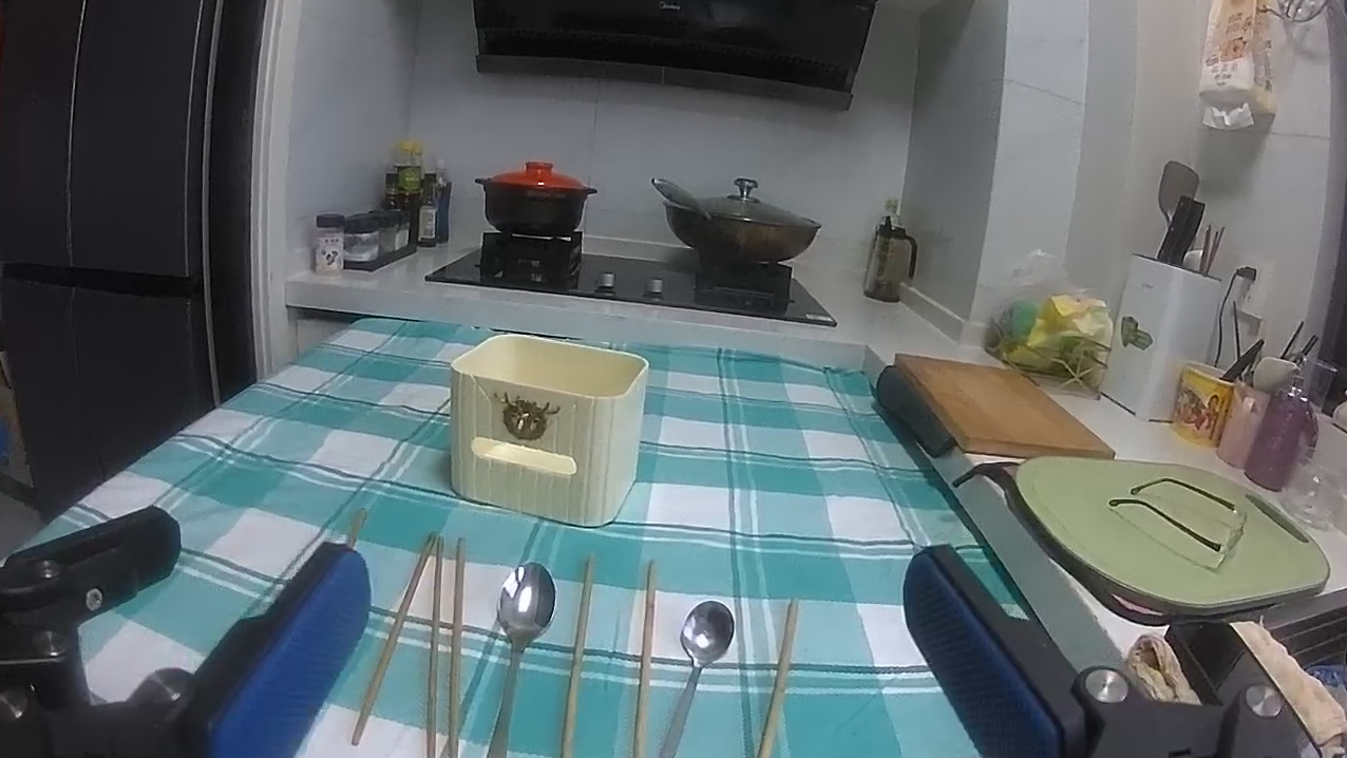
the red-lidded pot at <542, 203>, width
20.2 cm.
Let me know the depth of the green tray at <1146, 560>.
38.9 cm.
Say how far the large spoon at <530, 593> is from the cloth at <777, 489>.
30.7 cm.
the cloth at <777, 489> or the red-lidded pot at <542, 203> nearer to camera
The cloth.
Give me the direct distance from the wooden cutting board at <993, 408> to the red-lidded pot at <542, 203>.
87.9 cm.
